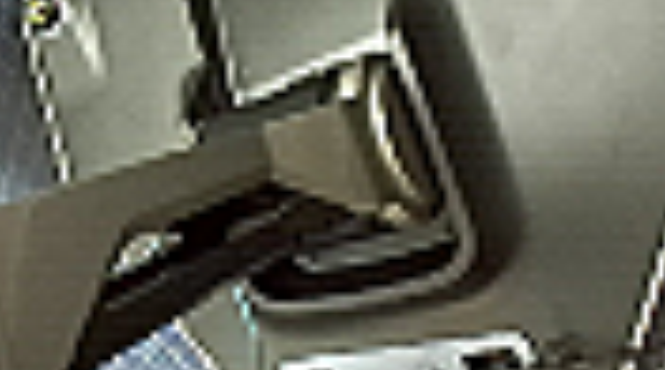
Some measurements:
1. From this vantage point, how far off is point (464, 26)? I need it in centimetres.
47.5 cm, roughly.
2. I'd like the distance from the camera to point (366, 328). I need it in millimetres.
557 mm or so.
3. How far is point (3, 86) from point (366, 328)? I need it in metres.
0.917 m or so.
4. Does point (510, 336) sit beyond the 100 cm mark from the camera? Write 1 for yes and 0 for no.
0
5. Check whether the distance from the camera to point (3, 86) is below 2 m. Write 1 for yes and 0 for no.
1
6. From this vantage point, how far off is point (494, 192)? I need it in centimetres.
Close to 49.1 cm.
